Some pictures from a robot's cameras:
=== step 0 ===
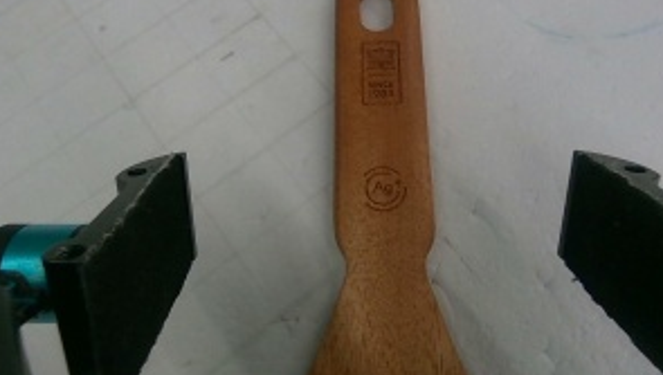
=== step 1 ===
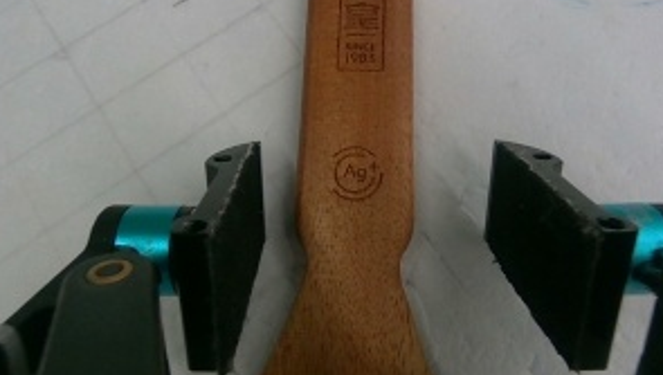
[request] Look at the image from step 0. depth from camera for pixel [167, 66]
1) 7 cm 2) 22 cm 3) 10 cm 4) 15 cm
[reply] 4)
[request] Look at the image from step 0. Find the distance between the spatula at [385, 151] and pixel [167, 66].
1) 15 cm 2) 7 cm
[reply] 2)
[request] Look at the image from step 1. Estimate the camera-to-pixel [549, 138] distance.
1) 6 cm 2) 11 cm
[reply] 2)
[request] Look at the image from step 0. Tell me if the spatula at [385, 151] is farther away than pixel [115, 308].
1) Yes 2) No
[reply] 1)
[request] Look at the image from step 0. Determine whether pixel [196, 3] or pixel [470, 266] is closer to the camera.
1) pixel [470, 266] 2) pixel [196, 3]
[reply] 1)
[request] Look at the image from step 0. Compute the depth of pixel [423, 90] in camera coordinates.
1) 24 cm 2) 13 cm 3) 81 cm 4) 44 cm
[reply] 2)
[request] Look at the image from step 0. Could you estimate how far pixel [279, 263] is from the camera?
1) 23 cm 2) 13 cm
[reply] 2)
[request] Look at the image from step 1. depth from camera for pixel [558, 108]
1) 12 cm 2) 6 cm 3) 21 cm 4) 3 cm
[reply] 1)
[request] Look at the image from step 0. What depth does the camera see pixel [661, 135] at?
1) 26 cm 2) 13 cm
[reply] 2)
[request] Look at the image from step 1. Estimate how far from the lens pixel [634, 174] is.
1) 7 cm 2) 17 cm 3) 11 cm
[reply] 3)
